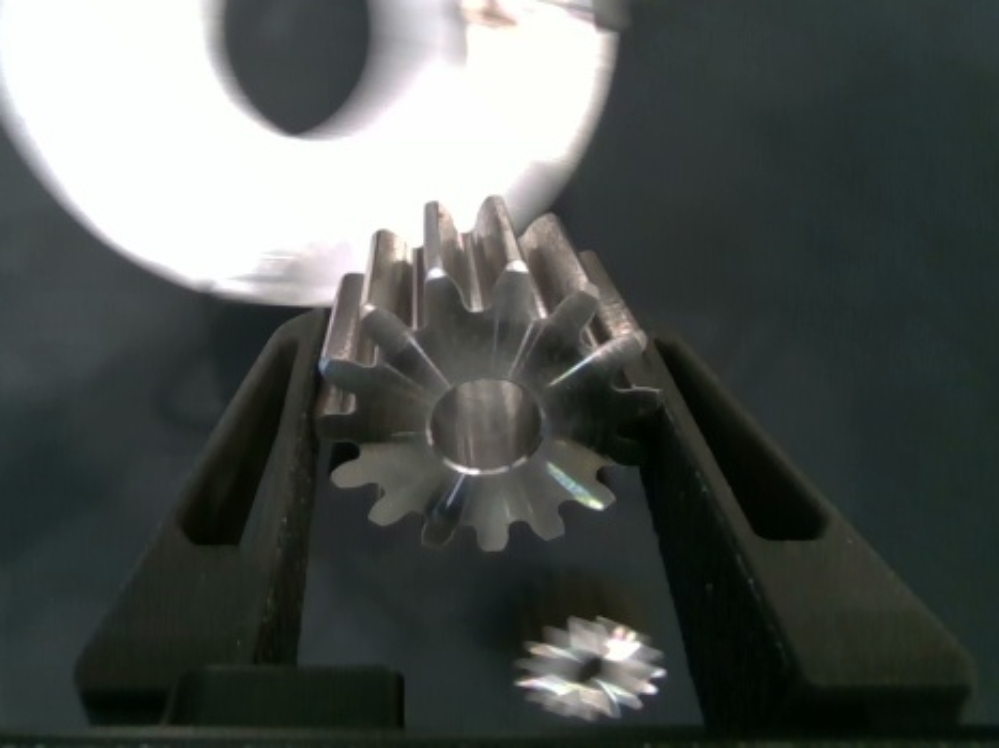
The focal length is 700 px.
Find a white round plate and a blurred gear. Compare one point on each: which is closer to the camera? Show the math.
White round plate: pixel (140, 172), depth ≈ 17.8 cm
Blurred gear: pixel (591, 661), depth ≈ 21.7 cm
Depths: 17.8 < 21.7
Closer: white round plate
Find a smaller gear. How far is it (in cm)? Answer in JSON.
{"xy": [486, 417], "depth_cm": 10.4}
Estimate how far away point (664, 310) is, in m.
0.196
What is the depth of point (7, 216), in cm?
18.3
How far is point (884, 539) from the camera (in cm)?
23.0
